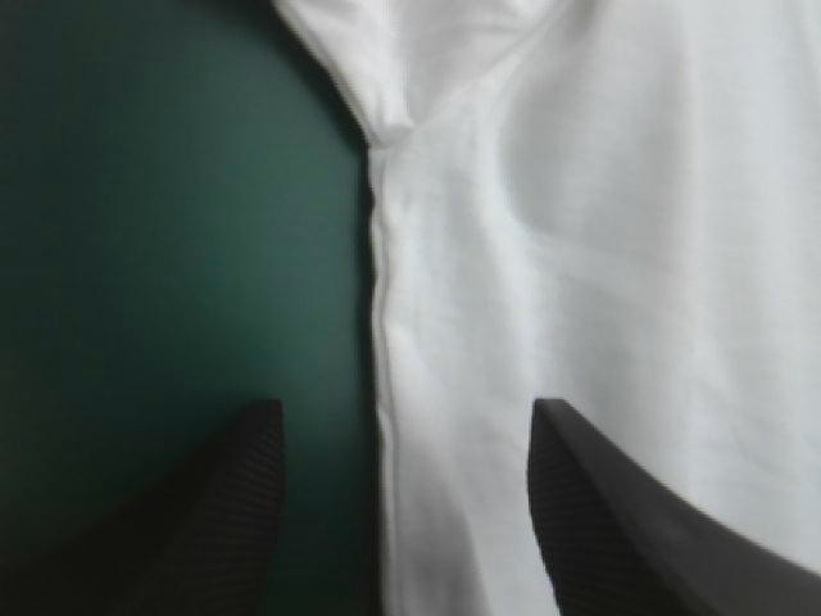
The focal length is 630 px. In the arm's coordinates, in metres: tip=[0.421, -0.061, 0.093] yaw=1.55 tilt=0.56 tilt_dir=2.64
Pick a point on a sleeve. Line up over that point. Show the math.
Sleeve: pixel (423, 53)
Where the gripper would land: (392, 433)
Gap right in the image: about 0.010 m
Gap up in the image: about 0.087 m
Image right, in the arm's axes = (cos(yaw), sin(yaw)) = (cos(1.55), sin(1.55)) = (0.021, 1.000)
Image up, in the arm's axes = (-sin(yaw), cos(yaw)) = (-1.000, 0.021)
Move = gap right * image right + gap up * image up = 0.010 * (0.021, 1.000) + 0.087 * (-1.000, 0.021) = (-0.087, 0.012) m
New position = tip + move = (0.421, -0.061) + (-0.087, 0.012) = (0.334, -0.049) m
Length of the move = sqrt((-0.087)^2 + 0.012^2) = 0.088 m
Lined up already (within 0.02 m)? 0.088 >= 0.02, so no
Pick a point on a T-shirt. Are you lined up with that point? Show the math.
T-shirt: pixel (616, 231)
Where the gripper would land: (392, 433)
Gap right in the image: about 0.060 m
Gap up in the image: about 0.046 m
Image right, in the arm's axes = (cos(yaw), sin(yaw)) = (cos(1.55), sin(1.55)) = (0.021, 1.000)
Image up, in the arm's axes = (-sin(yaw), cos(yaw)) = (-1.000, 0.021)
Move = gap right * image right + gap up * image up = 0.060 * (0.021, 1.000) + 0.046 * (-1.000, 0.021) = (-0.045, 0.061) m
New position = tip + move = (0.421, -0.061) + (-0.045, 0.061) = (0.376, 0.000) m
Length of the move = sqrt((-0.045)^2 + 0.061^2) = 0.076 m
Lined up (within 0.02 m)? 0.076 >= 0.02, so no
